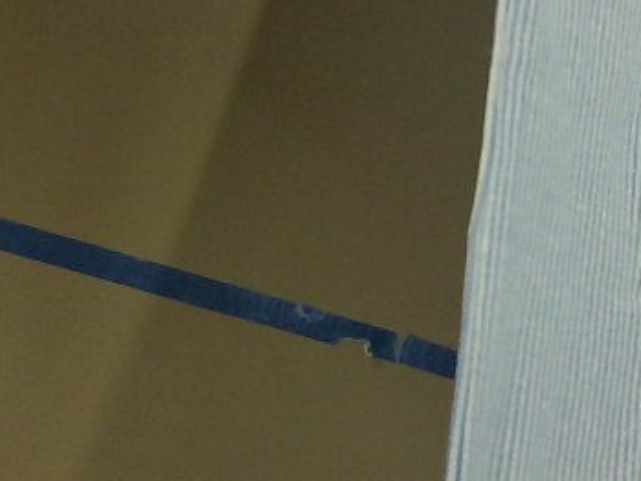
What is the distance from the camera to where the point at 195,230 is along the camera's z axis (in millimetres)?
269

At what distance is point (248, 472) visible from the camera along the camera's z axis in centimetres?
27.7

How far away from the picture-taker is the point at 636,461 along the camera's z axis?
0.233 metres

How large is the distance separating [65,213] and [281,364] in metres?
0.081

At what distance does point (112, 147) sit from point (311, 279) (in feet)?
0.239

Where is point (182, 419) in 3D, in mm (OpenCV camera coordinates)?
(-42, 55, 272)

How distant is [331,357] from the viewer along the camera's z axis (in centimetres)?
27.3

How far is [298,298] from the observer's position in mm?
271

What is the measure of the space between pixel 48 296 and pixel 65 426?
4.0cm

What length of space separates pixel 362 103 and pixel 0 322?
0.126 metres

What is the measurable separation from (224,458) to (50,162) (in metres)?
0.106

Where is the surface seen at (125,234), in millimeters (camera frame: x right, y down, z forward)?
(-60, -2, 269)

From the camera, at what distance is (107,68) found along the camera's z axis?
0.855ft

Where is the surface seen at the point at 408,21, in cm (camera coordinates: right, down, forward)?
(2.7, -6.8, 25.9)

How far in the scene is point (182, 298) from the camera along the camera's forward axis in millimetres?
269

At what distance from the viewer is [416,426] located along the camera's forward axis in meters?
0.278

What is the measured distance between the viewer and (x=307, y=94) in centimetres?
26.2

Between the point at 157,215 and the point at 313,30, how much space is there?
0.075 metres
